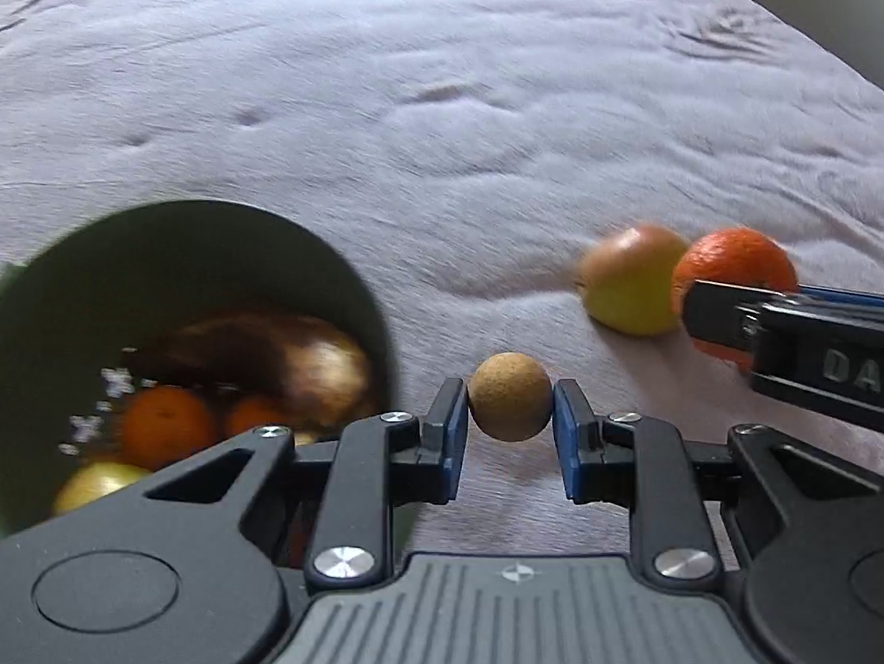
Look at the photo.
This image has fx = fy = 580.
Side to side, the width of the small round brown fruit is about 0.020 m.
Looking at the green bucket and the small round brown fruit, the one further back is the green bucket.
The picture puts the lilac cover at a depth of 0.583 m.
